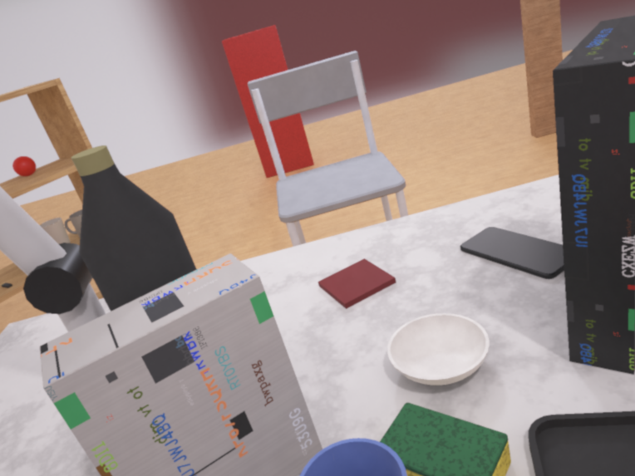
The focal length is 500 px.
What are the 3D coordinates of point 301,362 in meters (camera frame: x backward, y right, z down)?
(-0.602, -0.019, 0.149)

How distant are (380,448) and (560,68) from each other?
30.5 cm

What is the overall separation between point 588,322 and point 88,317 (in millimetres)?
487

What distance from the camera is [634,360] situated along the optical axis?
45.4cm

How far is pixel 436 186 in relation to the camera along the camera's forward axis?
2712mm

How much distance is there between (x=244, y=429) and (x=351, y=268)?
37.0 centimetres

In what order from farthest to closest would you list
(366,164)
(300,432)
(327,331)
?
(366,164) → (327,331) → (300,432)

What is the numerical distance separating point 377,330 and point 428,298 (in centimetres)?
8.3

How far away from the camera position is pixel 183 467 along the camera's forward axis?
0.396m

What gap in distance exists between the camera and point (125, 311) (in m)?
0.390

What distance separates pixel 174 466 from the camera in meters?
0.392

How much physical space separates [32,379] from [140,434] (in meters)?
0.458

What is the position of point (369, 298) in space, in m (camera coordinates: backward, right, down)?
(-0.684, 0.071, 0.083)

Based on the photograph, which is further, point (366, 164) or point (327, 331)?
point (366, 164)

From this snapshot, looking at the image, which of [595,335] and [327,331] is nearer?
[595,335]

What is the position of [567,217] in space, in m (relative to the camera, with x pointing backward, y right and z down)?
(-0.423, 0.211, -0.018)

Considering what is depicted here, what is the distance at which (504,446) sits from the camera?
15.64 inches

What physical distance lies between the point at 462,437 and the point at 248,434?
0.577 feet

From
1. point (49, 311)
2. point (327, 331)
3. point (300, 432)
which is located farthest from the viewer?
point (327, 331)

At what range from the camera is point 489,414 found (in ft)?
1.521

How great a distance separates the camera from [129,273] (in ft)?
1.420

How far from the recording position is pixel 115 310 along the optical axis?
1.302 feet
